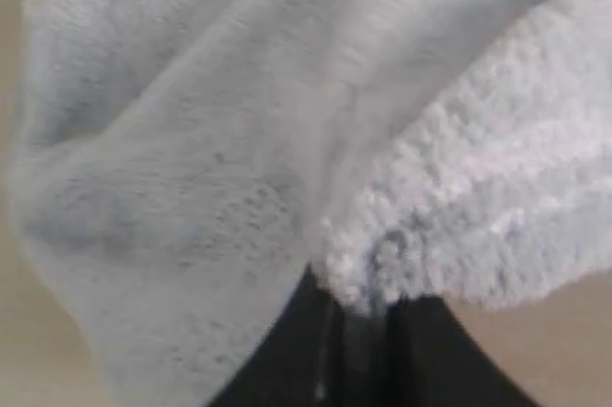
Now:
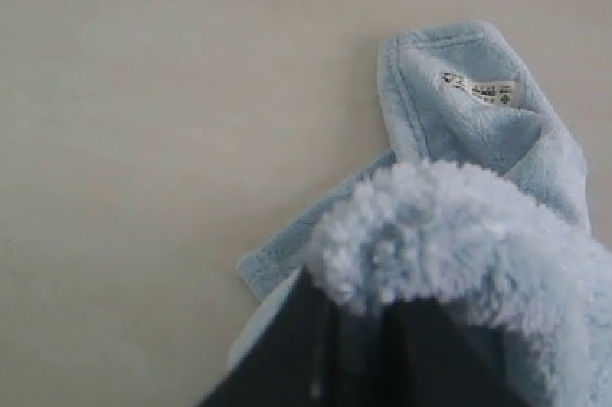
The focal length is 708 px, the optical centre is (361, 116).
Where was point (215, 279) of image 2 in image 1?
out of view
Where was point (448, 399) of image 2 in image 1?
on the gripper
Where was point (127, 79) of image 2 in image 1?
out of view
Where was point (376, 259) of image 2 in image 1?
moved
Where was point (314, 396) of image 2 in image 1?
on the gripper
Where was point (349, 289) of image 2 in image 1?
moved
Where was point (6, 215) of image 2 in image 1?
out of view
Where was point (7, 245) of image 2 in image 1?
out of view
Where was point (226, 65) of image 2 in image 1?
out of view
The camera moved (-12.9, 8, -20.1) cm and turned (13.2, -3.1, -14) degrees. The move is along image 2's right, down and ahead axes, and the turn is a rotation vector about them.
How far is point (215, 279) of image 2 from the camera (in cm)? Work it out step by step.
Same point in image 1: out of view, so can't triangulate
Depth by eye ≈ 44.0 cm
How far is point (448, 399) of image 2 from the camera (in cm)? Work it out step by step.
Same point in image 1: it moves with the camera, so can't triangulate
Depth by eye ≈ 7.5 cm
